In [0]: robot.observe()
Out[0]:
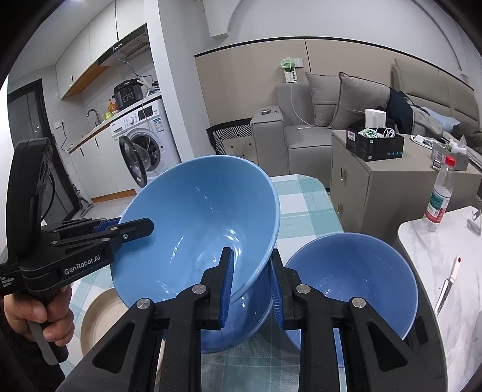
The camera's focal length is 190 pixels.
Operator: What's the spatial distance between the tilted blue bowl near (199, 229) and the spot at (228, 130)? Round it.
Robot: 170 centimeters
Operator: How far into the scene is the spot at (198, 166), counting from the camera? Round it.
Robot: 20 centimeters
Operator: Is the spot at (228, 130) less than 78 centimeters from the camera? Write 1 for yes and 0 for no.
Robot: 0
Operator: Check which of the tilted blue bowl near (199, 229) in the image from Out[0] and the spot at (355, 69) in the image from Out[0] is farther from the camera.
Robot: the spot at (355, 69) in the image from Out[0]
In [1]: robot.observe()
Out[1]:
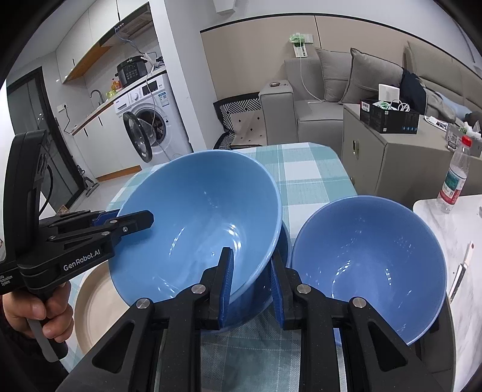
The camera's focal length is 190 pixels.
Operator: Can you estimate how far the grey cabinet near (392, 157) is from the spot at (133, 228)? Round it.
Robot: 56 centimeters
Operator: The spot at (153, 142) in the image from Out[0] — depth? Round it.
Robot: 127 centimeters
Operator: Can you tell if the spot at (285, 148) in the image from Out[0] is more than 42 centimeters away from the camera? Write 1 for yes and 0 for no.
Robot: 1
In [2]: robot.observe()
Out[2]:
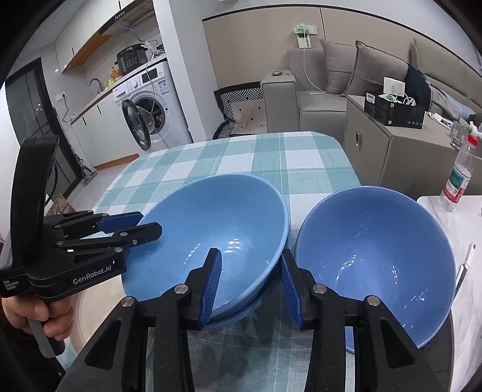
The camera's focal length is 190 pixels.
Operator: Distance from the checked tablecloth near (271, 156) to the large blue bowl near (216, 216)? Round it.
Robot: 24 centimeters
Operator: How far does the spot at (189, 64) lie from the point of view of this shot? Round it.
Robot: 97 centimeters
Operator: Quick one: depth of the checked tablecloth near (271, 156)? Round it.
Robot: 40 centimeters
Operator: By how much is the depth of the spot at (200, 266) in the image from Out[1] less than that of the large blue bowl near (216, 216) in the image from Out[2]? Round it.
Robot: 3 centimeters
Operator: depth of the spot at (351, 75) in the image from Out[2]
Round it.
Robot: 92 centimeters
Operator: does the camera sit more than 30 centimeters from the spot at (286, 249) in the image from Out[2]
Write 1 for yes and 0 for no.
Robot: 0
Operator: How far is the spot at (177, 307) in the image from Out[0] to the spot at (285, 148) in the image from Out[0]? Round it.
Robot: 106 centimeters
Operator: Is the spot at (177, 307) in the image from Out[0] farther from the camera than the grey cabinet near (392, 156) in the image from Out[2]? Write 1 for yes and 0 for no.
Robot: 0
